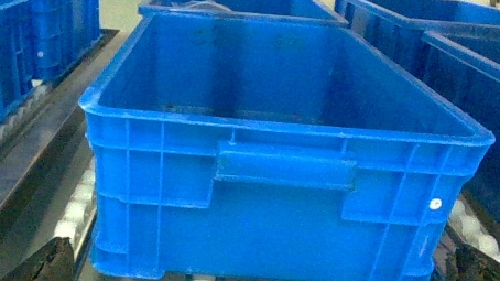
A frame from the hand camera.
the blue crate at (234,174) depth estimate ... 30.7 cm
